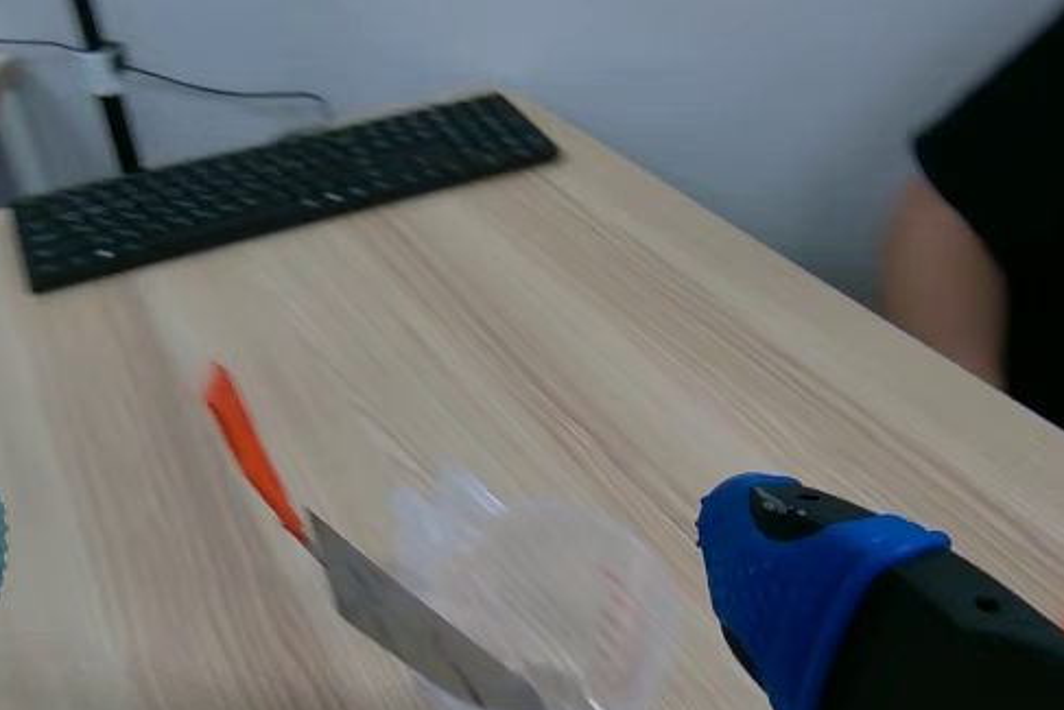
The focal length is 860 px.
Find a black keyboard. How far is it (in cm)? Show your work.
Pixel: (123, 223)
Opposite edges: (22, 248), (527, 122)
Apparent span = √((527 − 22)² + (248 − 122)²) = 520 px
Actual span ≈ 40.9 cm
Distance = focal length × actual span ÷ apparent span = 860 × 40.9 ÷ 520 = 67.6 cm
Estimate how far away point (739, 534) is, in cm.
10.5
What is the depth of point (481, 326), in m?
0.541
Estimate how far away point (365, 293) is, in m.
0.571
